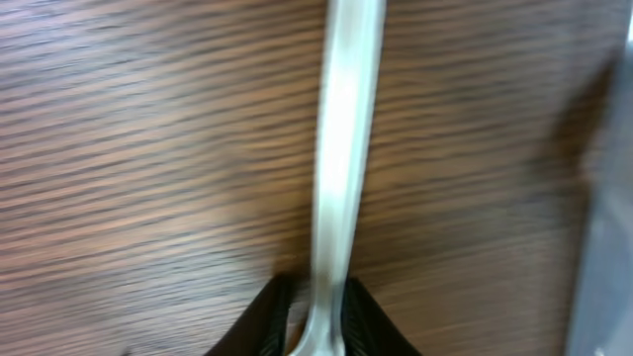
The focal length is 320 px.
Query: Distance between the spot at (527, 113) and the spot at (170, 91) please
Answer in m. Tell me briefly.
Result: Somewhere around 0.09 m.
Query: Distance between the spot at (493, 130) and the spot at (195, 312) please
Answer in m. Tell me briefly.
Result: Somewhere around 0.10 m.
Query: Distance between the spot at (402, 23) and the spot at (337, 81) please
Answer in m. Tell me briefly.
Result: Somewhere around 0.02 m.
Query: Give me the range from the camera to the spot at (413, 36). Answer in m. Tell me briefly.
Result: Looks like 0.07 m.
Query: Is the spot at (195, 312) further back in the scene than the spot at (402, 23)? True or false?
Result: true
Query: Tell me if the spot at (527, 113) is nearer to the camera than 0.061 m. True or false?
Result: false
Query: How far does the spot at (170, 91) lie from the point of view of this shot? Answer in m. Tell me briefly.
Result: The depth is 0.08 m.
